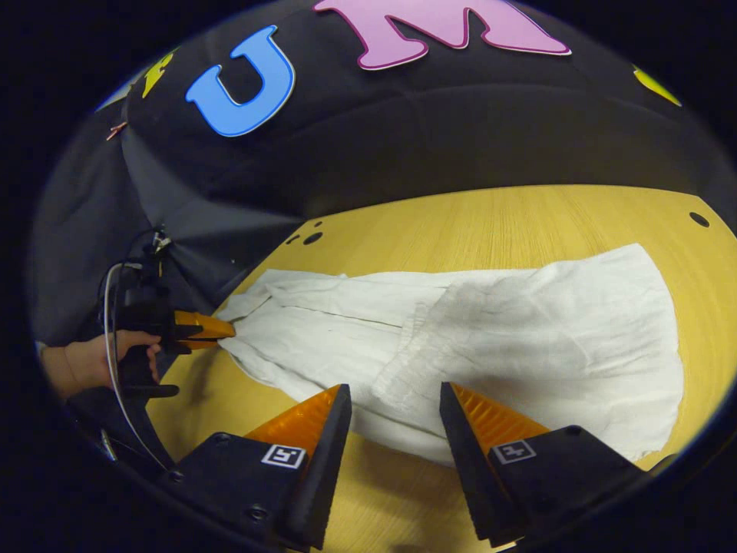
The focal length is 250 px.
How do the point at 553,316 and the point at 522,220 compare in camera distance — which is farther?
the point at 522,220

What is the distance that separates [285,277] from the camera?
47.8 centimetres

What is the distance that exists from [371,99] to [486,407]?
0.498 metres

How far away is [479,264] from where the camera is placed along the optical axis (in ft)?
0.982

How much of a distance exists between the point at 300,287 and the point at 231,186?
1.609ft

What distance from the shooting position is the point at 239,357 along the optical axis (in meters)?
0.330

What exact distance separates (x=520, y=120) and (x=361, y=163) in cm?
33.5

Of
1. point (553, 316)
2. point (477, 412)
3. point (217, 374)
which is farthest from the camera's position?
point (217, 374)

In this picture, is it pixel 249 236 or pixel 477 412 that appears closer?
pixel 477 412

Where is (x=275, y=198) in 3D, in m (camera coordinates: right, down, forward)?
(-0.266, -0.250, 0.636)

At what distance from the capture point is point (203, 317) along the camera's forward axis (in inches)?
14.29

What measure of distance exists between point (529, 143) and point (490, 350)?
42.2cm

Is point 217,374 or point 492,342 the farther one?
point 217,374

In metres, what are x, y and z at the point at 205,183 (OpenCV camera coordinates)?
(-0.516, -0.329, 0.593)

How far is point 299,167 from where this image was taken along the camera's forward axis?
51.9 cm

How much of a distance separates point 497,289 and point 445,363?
0.095m

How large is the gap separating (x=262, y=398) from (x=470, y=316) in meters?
0.273

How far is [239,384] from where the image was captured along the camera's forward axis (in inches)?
11.81

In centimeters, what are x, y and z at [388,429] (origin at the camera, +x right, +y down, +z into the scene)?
(1.2, 13.0, 15.1)

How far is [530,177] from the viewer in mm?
382

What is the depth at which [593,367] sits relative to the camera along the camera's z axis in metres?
0.108

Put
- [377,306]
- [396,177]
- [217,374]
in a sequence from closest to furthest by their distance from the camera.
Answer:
[377,306] → [217,374] → [396,177]

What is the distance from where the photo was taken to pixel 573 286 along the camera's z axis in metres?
0.175
